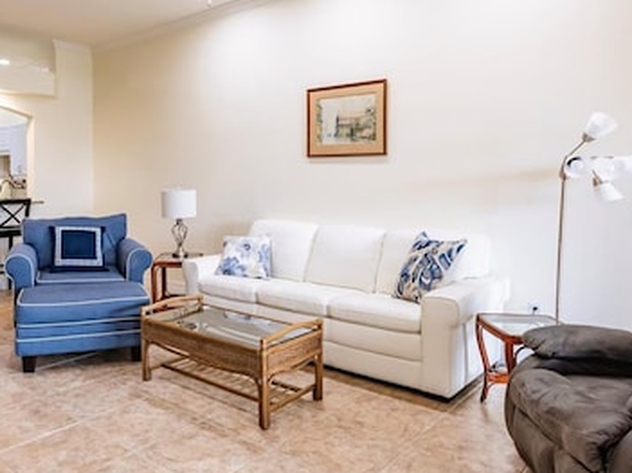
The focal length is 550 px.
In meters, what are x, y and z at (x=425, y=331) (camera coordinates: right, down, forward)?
(0.61, 0.54, 3.42)

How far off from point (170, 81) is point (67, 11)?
127cm

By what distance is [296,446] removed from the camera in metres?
2.79

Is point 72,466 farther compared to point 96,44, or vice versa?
point 96,44

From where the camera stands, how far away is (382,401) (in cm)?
341

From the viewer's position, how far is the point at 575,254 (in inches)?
149

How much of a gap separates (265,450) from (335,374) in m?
1.17

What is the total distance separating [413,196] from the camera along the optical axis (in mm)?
4368

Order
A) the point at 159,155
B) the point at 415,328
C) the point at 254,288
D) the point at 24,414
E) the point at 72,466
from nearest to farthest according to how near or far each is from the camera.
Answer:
the point at 72,466 < the point at 24,414 < the point at 415,328 < the point at 254,288 < the point at 159,155

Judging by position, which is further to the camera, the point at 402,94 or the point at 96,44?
the point at 96,44

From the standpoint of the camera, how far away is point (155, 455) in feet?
8.52

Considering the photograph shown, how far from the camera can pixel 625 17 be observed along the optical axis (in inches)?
139

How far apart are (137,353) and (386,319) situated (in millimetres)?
1834

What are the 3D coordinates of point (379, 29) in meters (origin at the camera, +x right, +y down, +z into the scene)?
(0.48, -1.65, 4.39)

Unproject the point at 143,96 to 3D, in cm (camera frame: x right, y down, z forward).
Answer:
(-202, -164, 609)

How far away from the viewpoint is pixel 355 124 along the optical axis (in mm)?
4565

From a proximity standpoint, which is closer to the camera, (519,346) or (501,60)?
(519,346)

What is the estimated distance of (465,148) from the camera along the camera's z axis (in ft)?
13.5

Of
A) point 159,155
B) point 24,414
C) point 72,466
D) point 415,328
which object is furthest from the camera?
point 159,155

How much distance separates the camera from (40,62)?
624 cm

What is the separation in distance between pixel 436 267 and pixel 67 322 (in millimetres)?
2429

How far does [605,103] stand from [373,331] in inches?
77.7

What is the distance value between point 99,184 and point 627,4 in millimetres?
5619
